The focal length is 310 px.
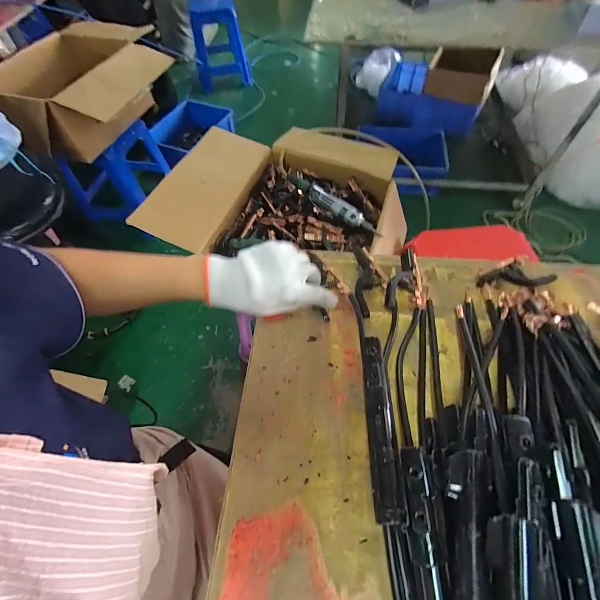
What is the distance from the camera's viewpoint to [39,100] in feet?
3.290

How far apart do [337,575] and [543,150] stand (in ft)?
6.453

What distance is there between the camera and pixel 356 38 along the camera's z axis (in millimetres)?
981

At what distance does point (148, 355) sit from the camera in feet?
4.104

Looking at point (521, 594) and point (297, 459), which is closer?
point (521, 594)

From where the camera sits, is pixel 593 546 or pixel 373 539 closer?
pixel 593 546

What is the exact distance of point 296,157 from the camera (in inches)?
33.64

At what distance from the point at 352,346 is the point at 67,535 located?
1.103ft

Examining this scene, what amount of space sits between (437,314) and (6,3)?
1.969m

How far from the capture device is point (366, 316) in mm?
457

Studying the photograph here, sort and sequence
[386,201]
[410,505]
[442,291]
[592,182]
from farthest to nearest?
[592,182], [386,201], [442,291], [410,505]

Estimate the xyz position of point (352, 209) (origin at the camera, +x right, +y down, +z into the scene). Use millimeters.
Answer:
(122, -211, 738)

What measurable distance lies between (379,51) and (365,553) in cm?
250.6

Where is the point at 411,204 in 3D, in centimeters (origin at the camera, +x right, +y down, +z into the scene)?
(60.2, -51.2, 169.6)

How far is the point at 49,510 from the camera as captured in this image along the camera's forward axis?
0.180 metres

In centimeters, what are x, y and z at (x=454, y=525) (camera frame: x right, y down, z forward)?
(13.3, 19.5, 27.2)

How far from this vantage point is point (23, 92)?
1011mm

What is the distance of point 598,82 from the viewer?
1296mm

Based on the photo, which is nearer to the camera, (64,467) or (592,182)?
(64,467)

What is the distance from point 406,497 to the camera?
29.7cm

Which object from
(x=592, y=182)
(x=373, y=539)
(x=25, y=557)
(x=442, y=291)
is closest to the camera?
(x=25, y=557)

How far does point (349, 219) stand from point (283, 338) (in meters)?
0.405
